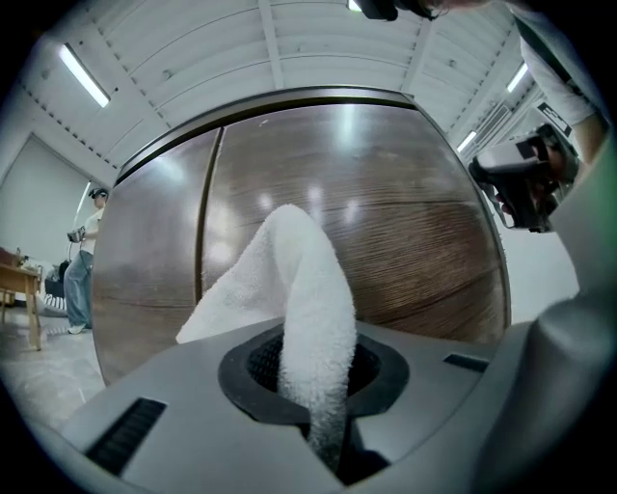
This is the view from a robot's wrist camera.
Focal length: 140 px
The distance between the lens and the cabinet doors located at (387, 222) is 14.7 cm.
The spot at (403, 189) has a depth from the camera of 15.6 cm.
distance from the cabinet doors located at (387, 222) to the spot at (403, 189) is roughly 5.5 cm
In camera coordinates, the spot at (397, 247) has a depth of 14.1 cm.
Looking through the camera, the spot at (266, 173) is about 16.6 cm away.
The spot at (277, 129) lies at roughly 18.8 cm from the camera.
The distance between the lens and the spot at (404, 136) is 18.2 cm.
